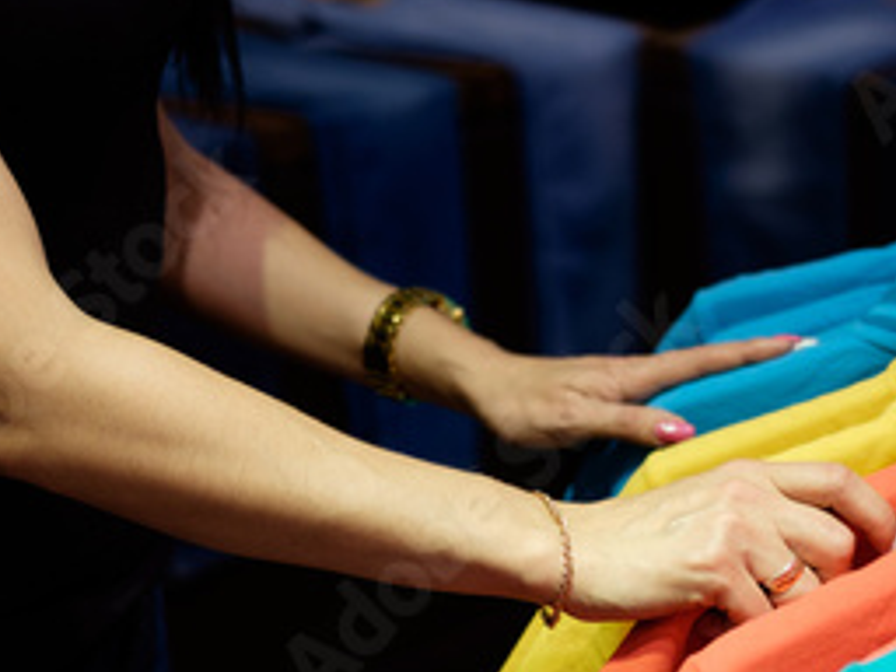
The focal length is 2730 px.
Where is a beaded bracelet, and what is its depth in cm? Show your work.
Pixel: (390, 334)
Edge pixels: (369, 383), (428, 288)
Span in pixels = √((428 - 369)² + (383 - 288)²) = 112 px
Actual span ≈ 6.2 cm
Depth = focal length · actual span / span in pixels = 2730 · 6.2 / 112 = 151.1 cm
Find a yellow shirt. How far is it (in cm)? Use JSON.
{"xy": [789, 432], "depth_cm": 129.5}
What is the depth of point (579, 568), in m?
1.186
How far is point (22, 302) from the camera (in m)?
1.153
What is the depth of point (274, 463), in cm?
117.6
